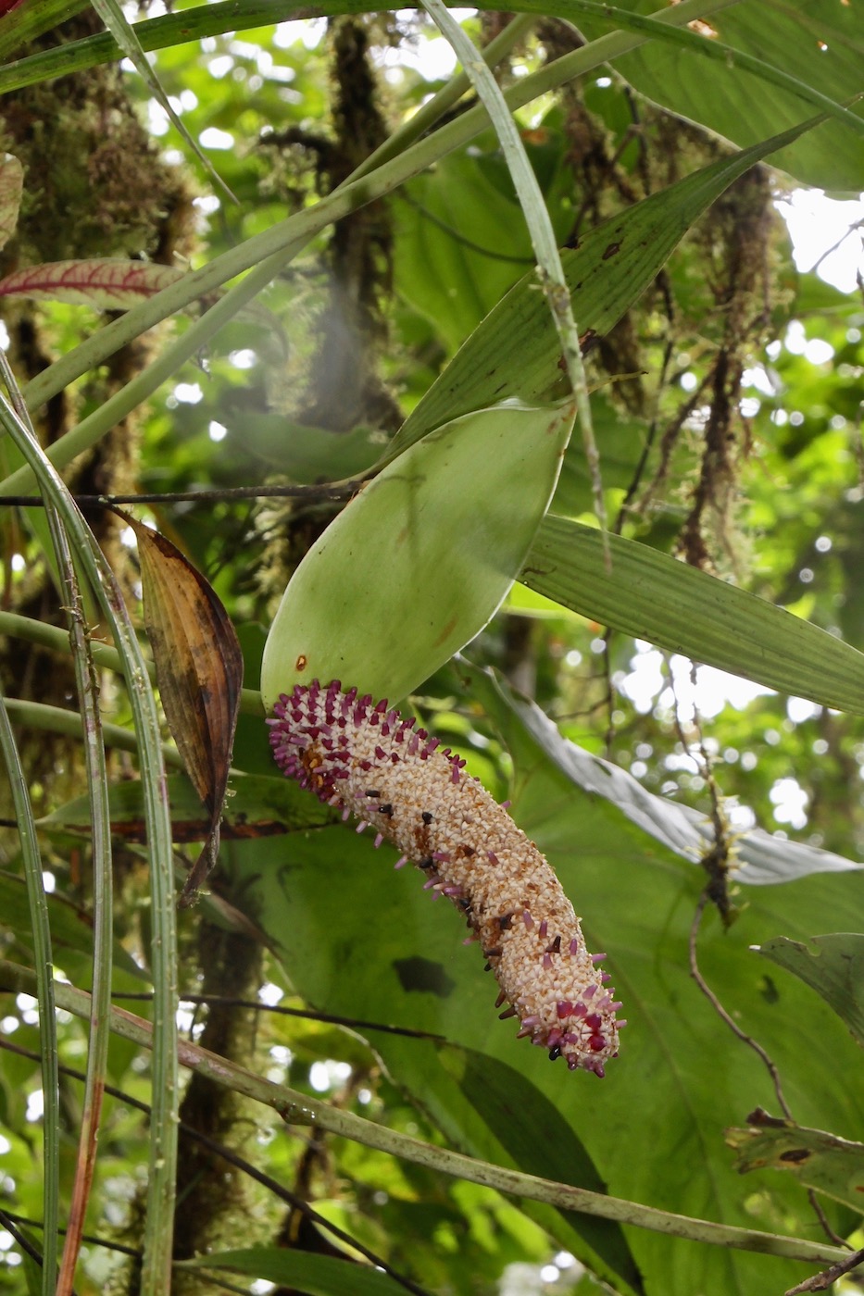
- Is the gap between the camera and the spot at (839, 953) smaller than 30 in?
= Yes
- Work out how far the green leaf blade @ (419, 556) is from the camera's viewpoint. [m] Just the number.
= 0.454
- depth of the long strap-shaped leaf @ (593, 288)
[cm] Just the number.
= 48.9
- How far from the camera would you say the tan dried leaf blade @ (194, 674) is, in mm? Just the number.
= 457
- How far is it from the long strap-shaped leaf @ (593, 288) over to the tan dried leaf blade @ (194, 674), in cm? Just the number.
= 16.0
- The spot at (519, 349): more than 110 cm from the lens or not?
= No
